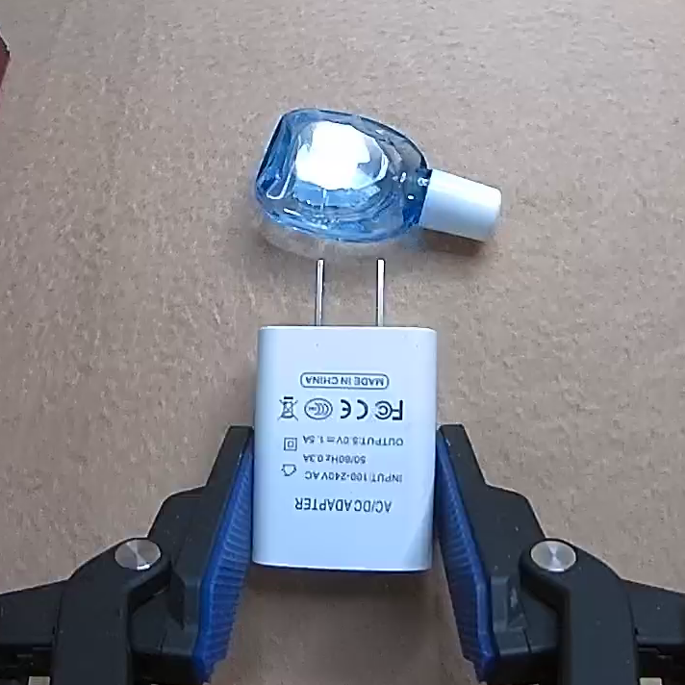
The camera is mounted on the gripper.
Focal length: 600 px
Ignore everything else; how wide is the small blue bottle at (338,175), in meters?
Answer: 0.027 meters
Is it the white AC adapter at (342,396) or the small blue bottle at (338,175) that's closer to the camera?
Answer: the white AC adapter
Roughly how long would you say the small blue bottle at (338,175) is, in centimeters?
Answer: 5.5 centimeters
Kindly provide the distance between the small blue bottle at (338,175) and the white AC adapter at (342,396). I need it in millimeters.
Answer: 52 millimeters
